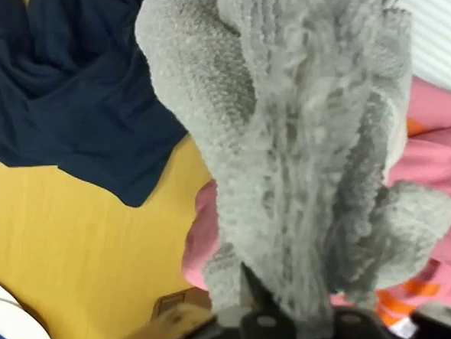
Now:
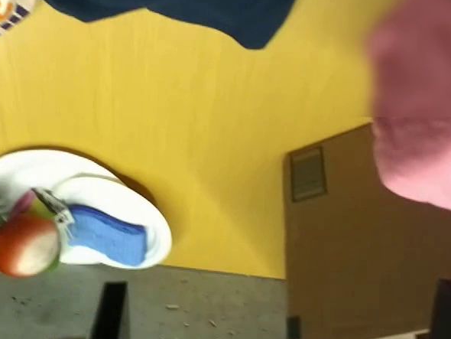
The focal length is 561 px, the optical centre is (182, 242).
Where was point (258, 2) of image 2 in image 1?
[134, 170]
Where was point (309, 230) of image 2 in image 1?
out of view
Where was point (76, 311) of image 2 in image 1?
out of view
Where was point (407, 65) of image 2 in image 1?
[209, 205]
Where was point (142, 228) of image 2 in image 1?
out of view
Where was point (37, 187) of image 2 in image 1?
out of view
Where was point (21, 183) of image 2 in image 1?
out of view
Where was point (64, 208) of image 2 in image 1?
out of view
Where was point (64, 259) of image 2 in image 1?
out of view
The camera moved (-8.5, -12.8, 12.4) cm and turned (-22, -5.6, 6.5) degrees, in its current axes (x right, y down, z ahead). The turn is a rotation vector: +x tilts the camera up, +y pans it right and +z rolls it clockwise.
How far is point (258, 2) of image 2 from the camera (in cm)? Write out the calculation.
In image 1: (134, 170)
Lens distortion: small
Without the rotation = (134, 170) rotated by (22, 5.6, -6.5) degrees = (164, -68)
Parallax in x = 164 − 258 = -94 px
Pixels from centre = 164 − 182 = -18 px
Depth = (focal length × move right − pixels from centre × move ahead) ÷ parallax = (561 × (-8.5) − (-18) × 12.4) ÷ (-94) = (-4768.5 − (-223.2)) ÷ (-94) = -4545.3 ÷ (-94) = 48.4 cm
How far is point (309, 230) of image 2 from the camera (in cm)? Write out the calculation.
In image 1: out of view, so can't triangulate
Depth by eye ≈ 57.9 cm
